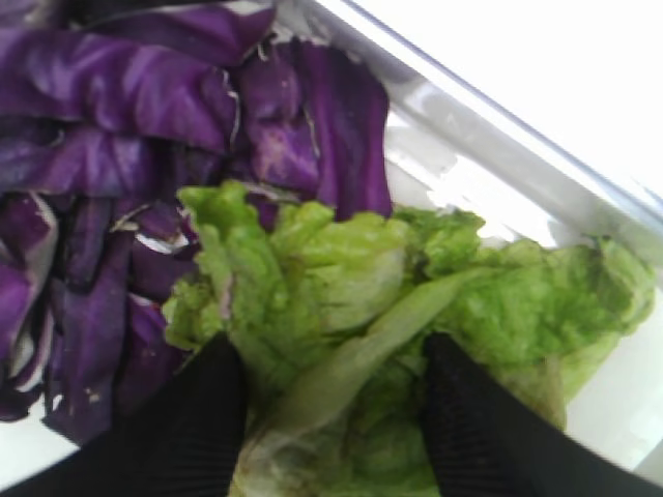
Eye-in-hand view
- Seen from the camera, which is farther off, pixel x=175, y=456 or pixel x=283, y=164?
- Given pixel x=175, y=456 and pixel x=283, y=164, the farther one from the lens is pixel x=283, y=164.
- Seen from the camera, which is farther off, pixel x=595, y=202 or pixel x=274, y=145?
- Given pixel x=595, y=202 and pixel x=274, y=145, the farther one from the lens is pixel x=274, y=145.
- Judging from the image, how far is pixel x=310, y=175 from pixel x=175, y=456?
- The distance separating pixel x=310, y=175 and pixel x=175, y=456 is roughly 6.9 centimeters.
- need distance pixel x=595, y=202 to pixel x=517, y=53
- Pixel x=517, y=53 lies at a distance from pixel x=595, y=202 of about 4.4 centimeters.
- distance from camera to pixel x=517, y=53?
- The depth of pixel x=517, y=53 is 12.2 centimeters.
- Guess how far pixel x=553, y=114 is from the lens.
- From the lens, pixel x=553, y=114 is about 12.4 centimeters away.
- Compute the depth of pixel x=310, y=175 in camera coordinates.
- In this image, the depth of pixel x=310, y=175 is roughly 12.2 centimeters.
